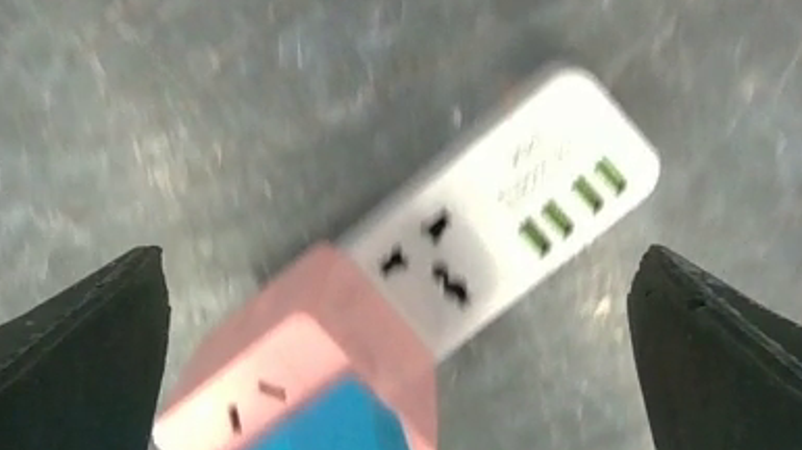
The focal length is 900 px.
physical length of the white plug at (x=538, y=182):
0.10 m
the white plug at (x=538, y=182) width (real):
0.05 m
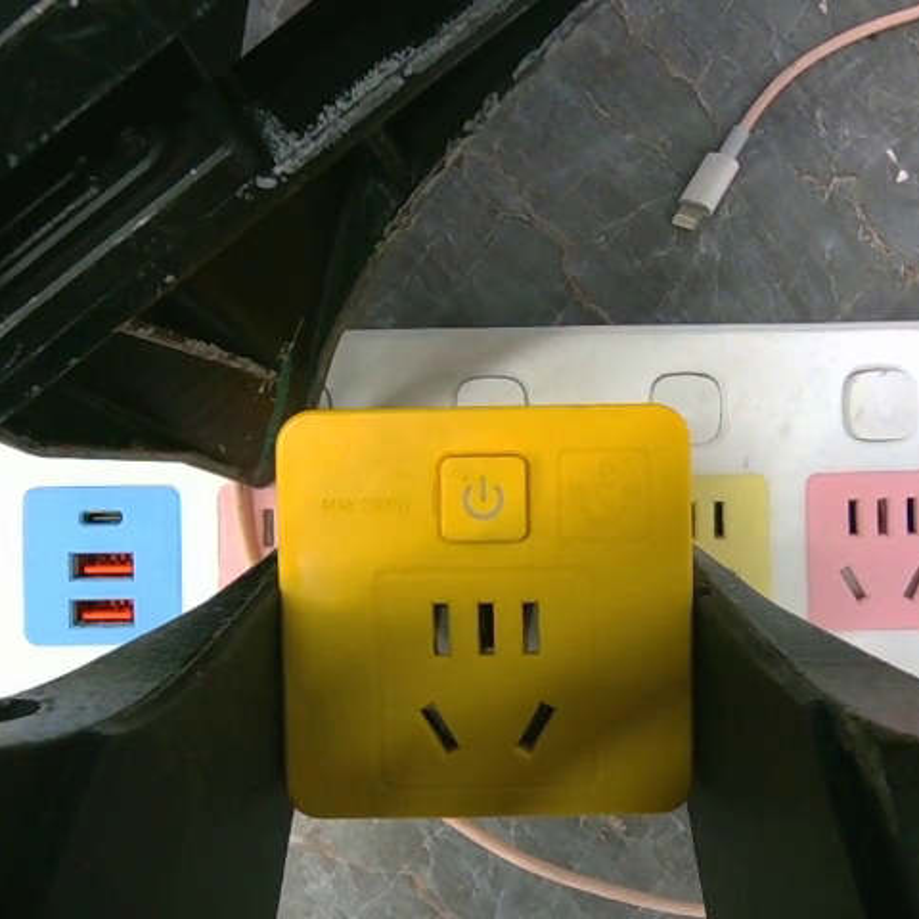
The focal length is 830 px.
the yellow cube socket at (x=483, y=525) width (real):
0.06 m
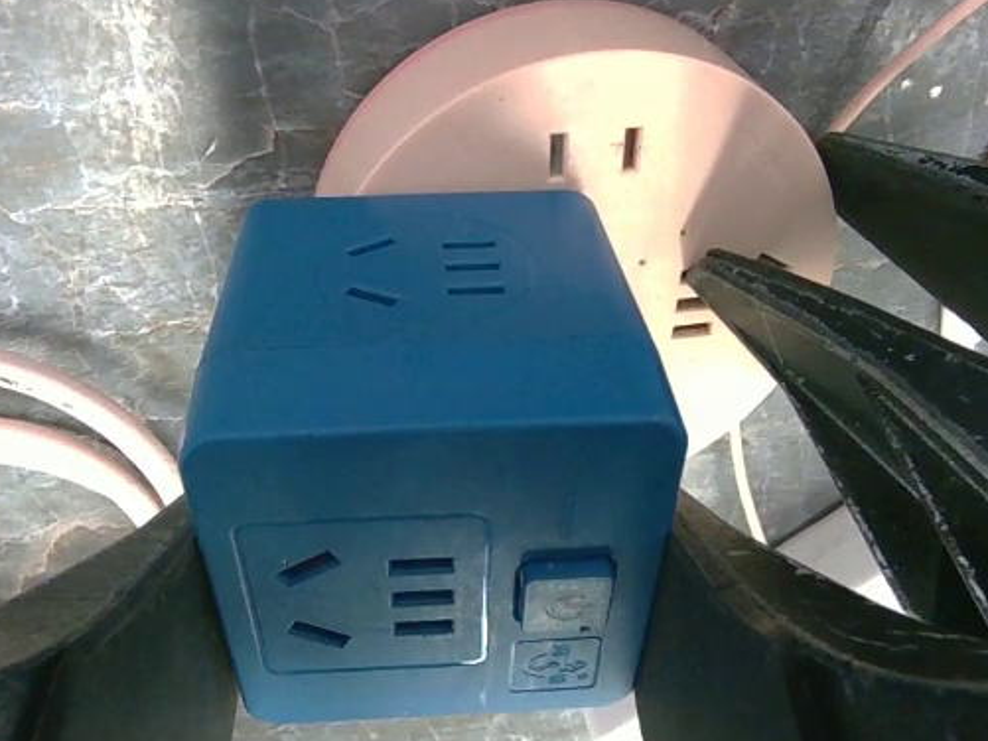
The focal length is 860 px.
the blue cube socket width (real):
0.06 m
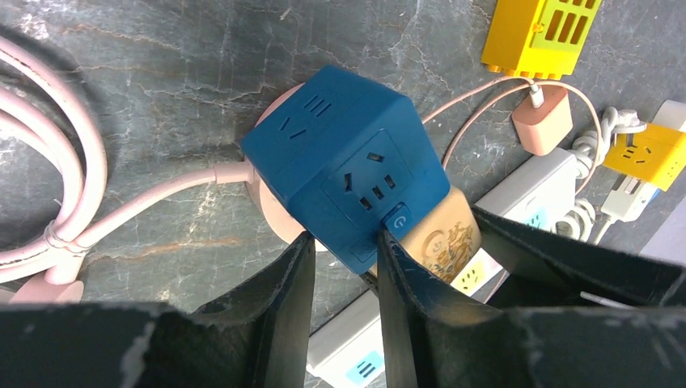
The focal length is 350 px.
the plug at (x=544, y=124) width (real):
0.05 m
